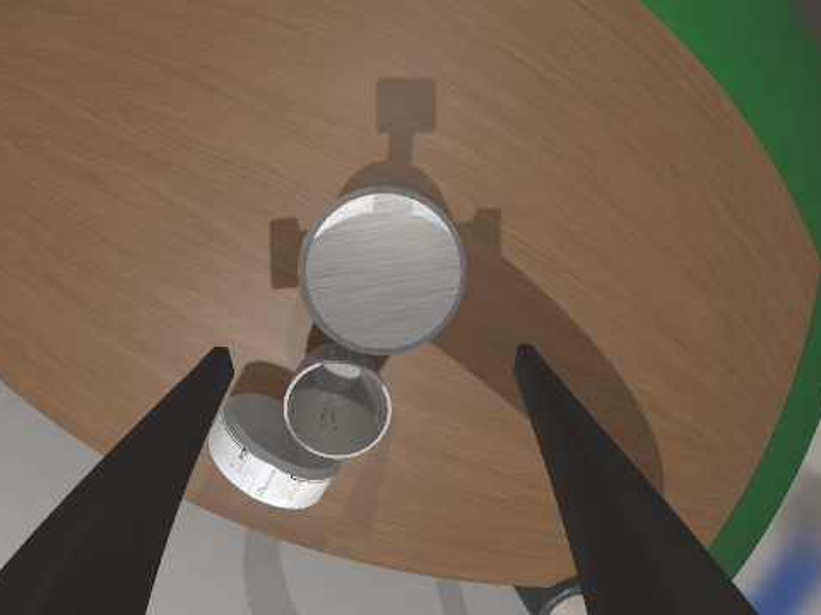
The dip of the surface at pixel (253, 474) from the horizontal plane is 11°.
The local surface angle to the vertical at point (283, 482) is 78°.
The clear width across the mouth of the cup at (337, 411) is 5 cm.
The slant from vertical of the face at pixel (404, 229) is 90°.
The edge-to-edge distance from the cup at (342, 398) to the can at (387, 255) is 1 cm.
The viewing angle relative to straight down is 14°.
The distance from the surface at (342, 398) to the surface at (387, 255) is 14 cm.
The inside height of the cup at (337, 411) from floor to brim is 8 cm.
